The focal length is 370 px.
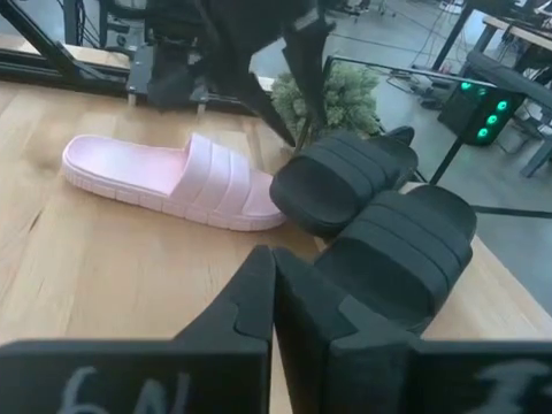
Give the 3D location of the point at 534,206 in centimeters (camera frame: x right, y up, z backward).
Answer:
(175.7, 0.3, -270.8)

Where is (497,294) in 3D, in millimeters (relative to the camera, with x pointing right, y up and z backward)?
(206, -82, -367)

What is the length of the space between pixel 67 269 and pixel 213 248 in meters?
0.14

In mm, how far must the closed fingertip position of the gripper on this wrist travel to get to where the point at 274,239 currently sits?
300

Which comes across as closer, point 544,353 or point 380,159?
point 544,353

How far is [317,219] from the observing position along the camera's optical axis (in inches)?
13.19

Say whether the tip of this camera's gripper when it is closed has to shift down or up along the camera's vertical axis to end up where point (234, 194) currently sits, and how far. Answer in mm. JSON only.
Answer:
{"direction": "up", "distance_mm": 30}

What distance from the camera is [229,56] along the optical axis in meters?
0.27

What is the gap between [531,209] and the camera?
2.65m

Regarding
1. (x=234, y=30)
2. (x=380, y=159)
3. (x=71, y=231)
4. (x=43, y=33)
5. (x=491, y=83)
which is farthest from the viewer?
(x=491, y=83)

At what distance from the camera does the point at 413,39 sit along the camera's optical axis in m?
4.37

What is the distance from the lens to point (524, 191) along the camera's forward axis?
112.26 inches

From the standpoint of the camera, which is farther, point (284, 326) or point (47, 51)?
point (47, 51)

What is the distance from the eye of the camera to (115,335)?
0.909 feet

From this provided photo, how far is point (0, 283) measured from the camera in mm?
280

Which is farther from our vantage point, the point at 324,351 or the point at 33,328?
the point at 33,328

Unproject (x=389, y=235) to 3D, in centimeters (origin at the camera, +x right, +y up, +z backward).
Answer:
(8.7, -2.2, -30.0)

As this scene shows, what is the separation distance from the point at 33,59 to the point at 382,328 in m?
0.68

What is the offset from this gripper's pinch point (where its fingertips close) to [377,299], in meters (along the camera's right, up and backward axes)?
(0.073, -0.049, -0.170)

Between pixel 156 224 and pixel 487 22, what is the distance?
4.09 m

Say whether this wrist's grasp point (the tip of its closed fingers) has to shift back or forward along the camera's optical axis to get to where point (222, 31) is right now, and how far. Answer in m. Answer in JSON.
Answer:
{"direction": "forward", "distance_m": 0.149}

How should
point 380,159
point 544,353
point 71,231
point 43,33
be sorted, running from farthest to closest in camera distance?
1. point 43,33
2. point 380,159
3. point 71,231
4. point 544,353

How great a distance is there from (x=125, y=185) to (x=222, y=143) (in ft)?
0.64

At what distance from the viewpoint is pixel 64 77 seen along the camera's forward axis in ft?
1.77

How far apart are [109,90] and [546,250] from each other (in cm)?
255.8

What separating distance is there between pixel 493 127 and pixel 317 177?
3.42 meters

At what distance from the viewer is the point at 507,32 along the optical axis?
3.33m
